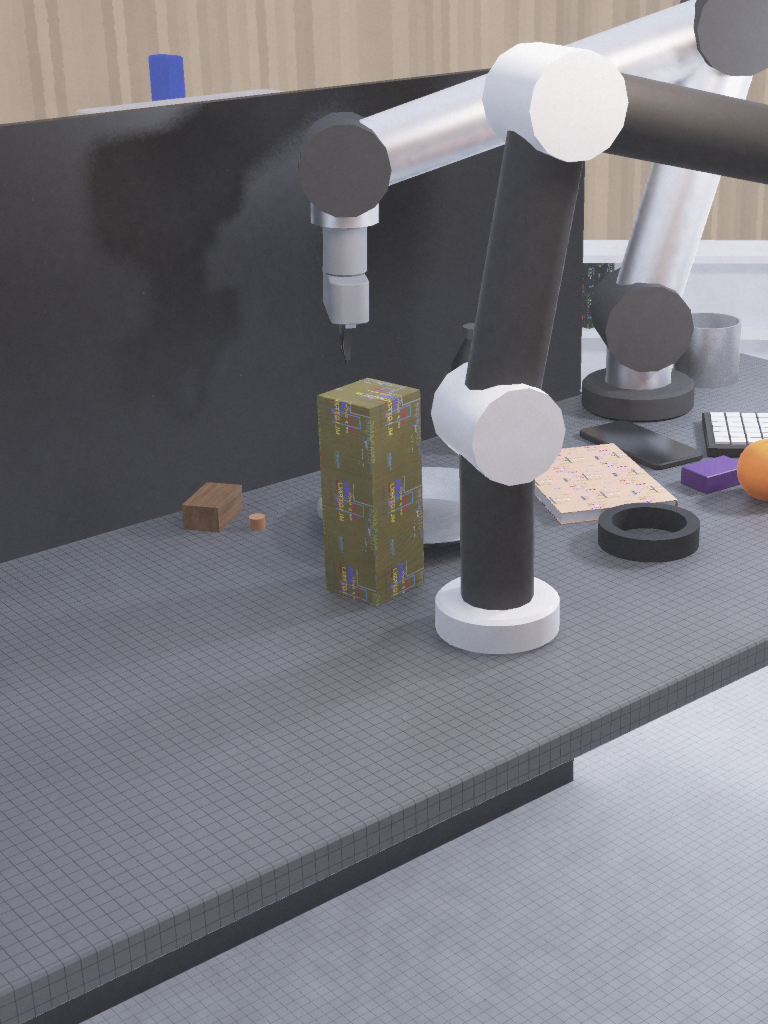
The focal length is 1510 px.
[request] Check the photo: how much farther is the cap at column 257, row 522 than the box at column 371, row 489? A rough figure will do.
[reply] 0.2 meters
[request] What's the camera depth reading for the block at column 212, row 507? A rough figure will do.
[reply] 1.6 meters
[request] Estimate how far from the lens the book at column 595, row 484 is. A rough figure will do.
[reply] 1.7 meters
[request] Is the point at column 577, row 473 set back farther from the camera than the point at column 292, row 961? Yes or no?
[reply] no
